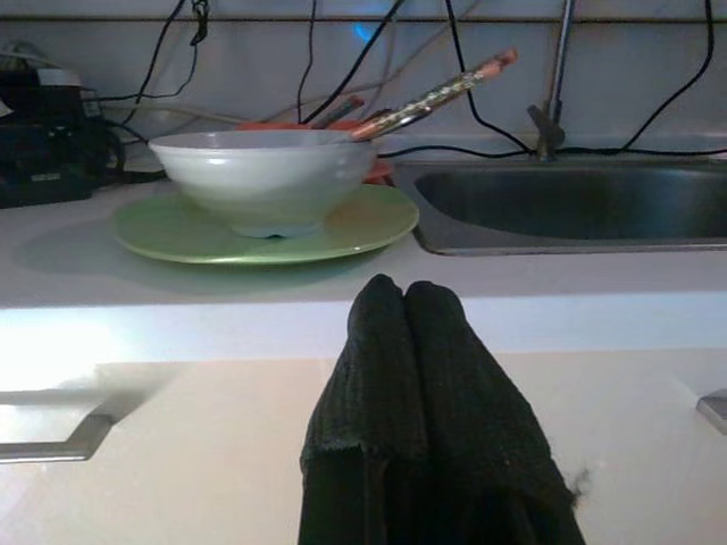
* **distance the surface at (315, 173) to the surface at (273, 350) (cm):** 11
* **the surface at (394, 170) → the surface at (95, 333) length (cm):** 46
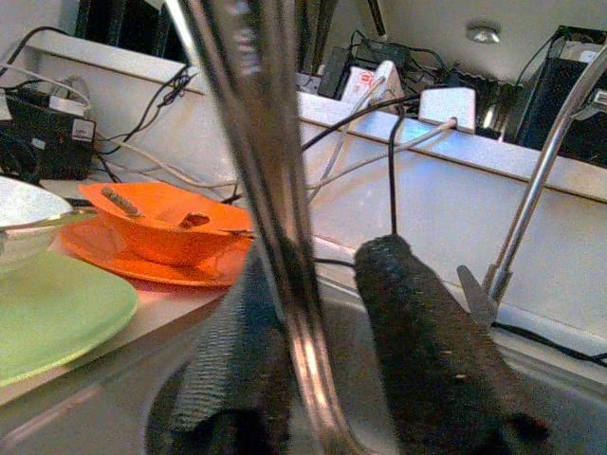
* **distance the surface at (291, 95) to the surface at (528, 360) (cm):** 49
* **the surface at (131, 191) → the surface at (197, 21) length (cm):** 45
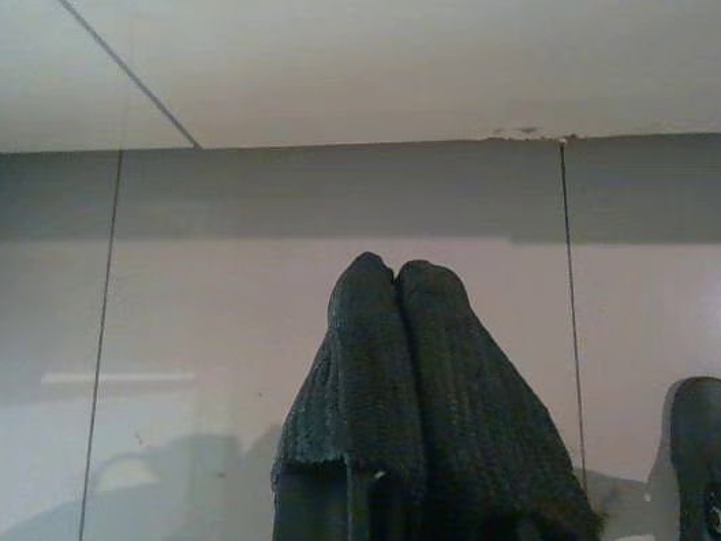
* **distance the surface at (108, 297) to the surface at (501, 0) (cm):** 60
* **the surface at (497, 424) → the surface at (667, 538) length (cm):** 67
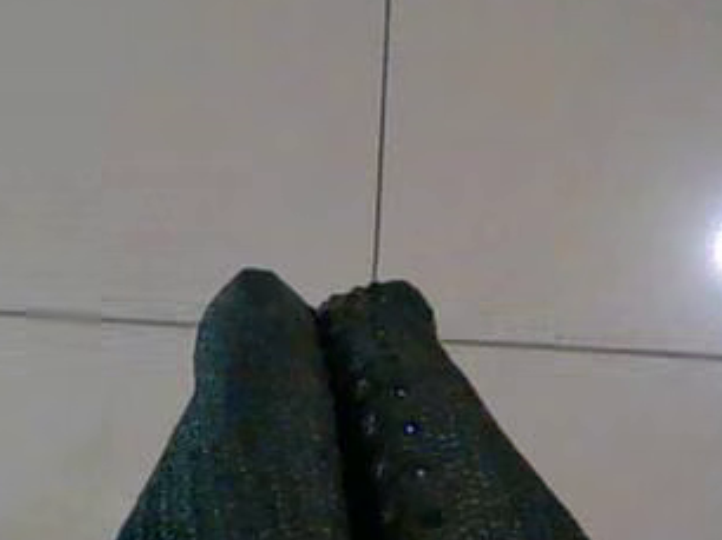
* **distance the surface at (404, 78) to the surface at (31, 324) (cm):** 32
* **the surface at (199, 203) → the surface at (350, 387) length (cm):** 61
